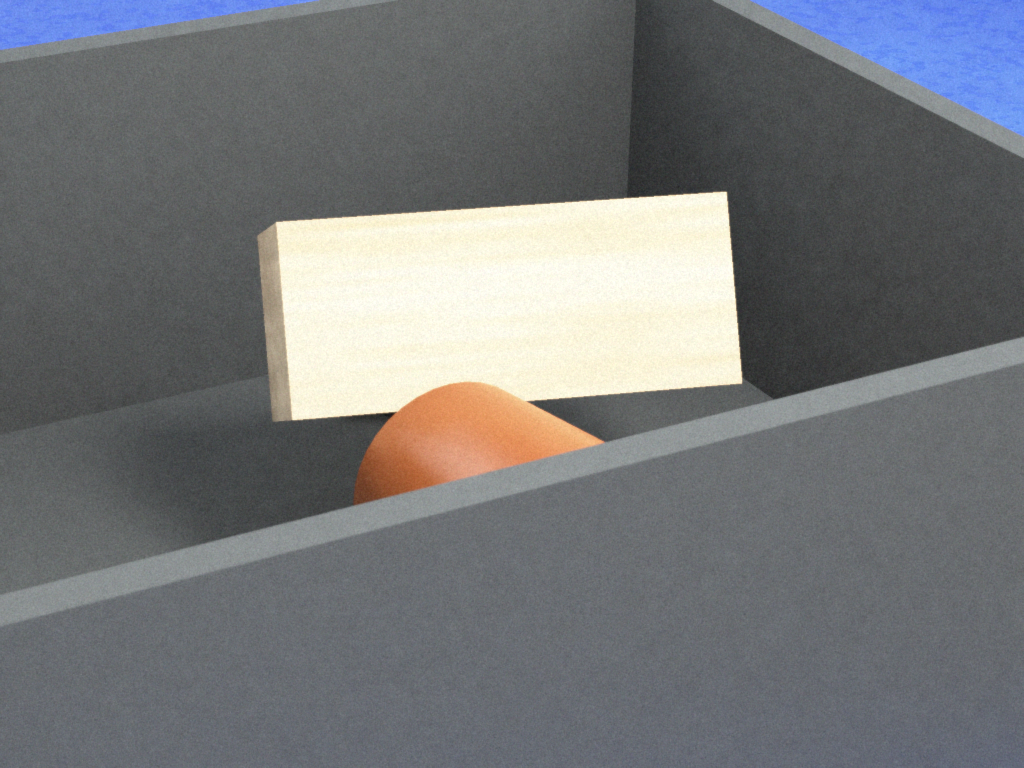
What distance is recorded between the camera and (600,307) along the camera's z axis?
0.72 meters

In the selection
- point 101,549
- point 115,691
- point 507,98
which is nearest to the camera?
point 115,691

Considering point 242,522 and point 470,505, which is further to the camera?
point 242,522

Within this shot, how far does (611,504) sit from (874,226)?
250 mm

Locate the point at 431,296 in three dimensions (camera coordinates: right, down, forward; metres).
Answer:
(-0.021, -0.023, 0.716)

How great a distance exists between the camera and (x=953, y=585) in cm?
62.9

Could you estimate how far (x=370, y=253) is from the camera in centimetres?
71.3

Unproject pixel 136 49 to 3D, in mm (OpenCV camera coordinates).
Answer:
(-109, -97, 793)

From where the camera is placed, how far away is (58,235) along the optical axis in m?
0.81

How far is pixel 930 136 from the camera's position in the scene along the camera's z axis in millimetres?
758

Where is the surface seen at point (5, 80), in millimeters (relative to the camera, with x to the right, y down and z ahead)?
(-144, -87, 776)

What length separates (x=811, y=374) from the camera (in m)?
0.83

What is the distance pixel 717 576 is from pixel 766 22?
0.914 ft

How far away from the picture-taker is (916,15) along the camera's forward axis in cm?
120.9

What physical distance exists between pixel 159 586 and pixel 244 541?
0.074 feet

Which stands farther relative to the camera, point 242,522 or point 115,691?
point 242,522

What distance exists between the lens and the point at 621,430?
83.3 centimetres

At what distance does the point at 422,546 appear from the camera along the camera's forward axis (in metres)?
0.54

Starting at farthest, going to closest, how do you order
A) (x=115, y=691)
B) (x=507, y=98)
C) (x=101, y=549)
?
(x=507, y=98), (x=101, y=549), (x=115, y=691)

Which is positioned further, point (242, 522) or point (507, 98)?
point (507, 98)

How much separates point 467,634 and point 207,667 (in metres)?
0.06

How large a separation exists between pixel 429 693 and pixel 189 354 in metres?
0.30

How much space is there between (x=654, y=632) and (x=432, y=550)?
0.213ft
